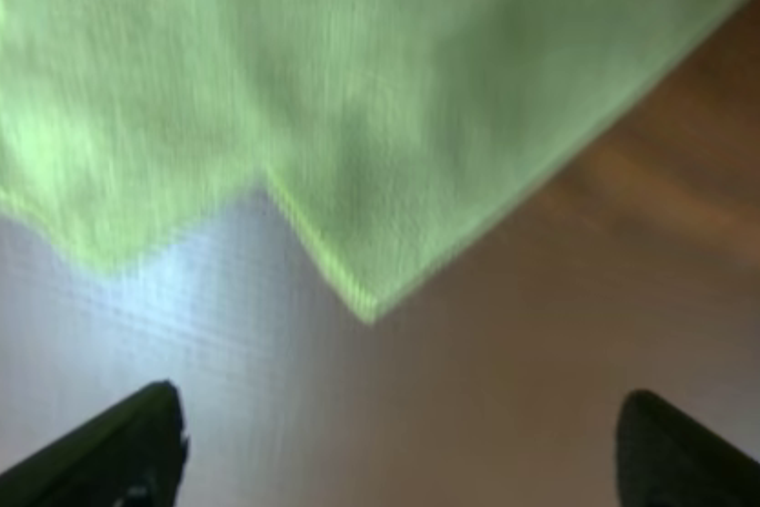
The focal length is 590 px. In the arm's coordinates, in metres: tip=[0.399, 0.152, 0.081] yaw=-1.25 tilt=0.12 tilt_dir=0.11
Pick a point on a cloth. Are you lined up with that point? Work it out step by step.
Cloth: at (361, 50)
Going straight down, the gripper lands at: (389, 241)
Error right in the picture ≈ -0.007 m
Error up in the picture ≈ 0.057 m
Picture right, in the arm's axes = (cos(yaw), sin(yaw)) = (cos(-1.25), sin(-1.25)) = (0.315, -0.949)
Picture up, in the arm's axes = (-sin(yaw), cos(yaw)) = (0.949, 0.315)
Move = error right × picture right + error up × picture up = -0.007 × (0.315, -0.949) + 0.057 × (0.949, 0.315) = (0.052, 0.025) m
Target = tip + move = (0.399, 0.152) + (0.052, 0.025) = (0.451, 0.177) m
Distance to move = √(0.052² + 0.025²) = 0.058 m
Lined up (within 0.02 m)? 0.058 ≥ 0.02, so no
